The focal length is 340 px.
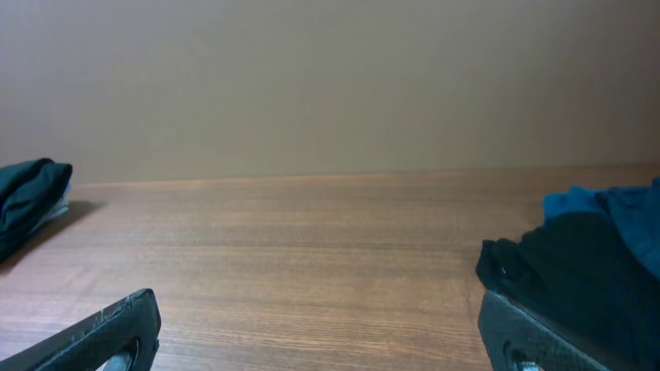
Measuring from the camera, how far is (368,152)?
0.61m

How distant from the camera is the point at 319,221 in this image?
1.621 ft

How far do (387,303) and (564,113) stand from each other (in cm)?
44.4

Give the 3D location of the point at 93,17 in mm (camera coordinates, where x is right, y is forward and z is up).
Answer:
(-399, 565, 286)

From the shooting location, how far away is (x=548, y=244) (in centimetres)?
36.3

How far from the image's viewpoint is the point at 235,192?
2.022ft

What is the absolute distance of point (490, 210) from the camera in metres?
0.47

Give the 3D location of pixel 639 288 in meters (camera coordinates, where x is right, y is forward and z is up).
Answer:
(0.280, 0.297, -0.093)

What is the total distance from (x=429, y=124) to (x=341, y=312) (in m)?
0.37

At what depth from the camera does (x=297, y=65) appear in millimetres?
556

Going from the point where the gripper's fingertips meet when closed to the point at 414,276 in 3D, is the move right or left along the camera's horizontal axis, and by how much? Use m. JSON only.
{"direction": "right", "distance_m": 0.096}

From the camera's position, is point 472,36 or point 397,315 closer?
point 397,315

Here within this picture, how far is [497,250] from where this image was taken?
1.116 ft

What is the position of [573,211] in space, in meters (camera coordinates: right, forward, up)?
(0.301, 0.403, -0.033)

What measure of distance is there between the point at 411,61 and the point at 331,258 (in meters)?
0.33

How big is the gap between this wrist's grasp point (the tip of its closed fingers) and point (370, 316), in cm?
25.0

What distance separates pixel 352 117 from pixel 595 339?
17.26 inches

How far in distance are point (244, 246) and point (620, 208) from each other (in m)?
0.46

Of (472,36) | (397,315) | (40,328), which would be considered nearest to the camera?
(397,315)

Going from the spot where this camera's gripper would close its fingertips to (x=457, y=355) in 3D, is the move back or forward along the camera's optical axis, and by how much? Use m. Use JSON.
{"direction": "forward", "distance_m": 0.183}

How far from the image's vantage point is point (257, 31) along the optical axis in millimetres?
539

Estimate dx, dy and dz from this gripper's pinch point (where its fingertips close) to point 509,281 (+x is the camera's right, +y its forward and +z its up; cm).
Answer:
(17.5, 22.2, -5.8)

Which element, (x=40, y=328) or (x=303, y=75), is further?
(x=303, y=75)

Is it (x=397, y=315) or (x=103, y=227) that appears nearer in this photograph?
(x=397, y=315)

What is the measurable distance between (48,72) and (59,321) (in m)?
0.51

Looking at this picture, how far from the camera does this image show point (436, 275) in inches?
14.36

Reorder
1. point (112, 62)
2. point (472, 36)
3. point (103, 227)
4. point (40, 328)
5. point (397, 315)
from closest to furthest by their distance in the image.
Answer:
point (397, 315) → point (40, 328) → point (472, 36) → point (103, 227) → point (112, 62)
